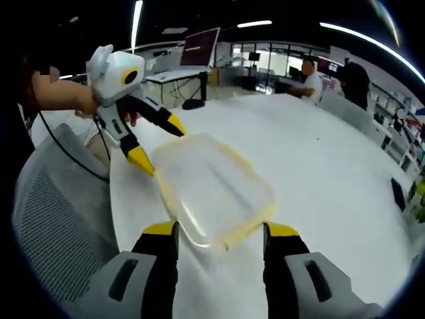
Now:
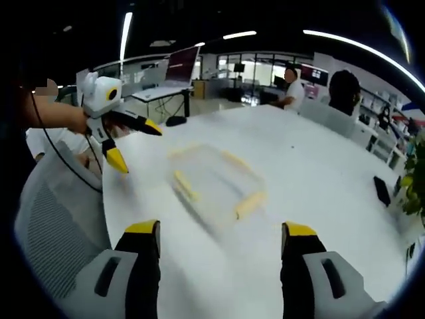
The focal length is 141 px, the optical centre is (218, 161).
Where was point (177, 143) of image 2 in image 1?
[195, 127]
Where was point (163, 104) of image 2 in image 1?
[177, 88]
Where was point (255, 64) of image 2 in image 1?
[270, 53]
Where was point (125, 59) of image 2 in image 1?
[136, 46]
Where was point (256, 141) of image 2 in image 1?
[280, 129]
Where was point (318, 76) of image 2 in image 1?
[335, 70]
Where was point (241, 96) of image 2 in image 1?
[256, 84]
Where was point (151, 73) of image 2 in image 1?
[163, 60]
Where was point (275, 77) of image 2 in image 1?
[290, 68]
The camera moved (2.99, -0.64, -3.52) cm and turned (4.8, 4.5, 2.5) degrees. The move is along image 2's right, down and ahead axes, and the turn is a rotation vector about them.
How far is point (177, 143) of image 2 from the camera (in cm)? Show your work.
In image 1: (195, 127)
Lens distortion: small
Without the rotation = (195, 127) rotated by (-4.8, -4.5, -2.5) degrees = (183, 140)
Disparity in x = 183 − 177 = 6 px, too small to triangulate
Depth ≈ 45.2 cm
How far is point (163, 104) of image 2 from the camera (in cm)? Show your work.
In image 1: (177, 88)
Lens distortion: too large to triangulate
Depth ≈ 94.7 cm
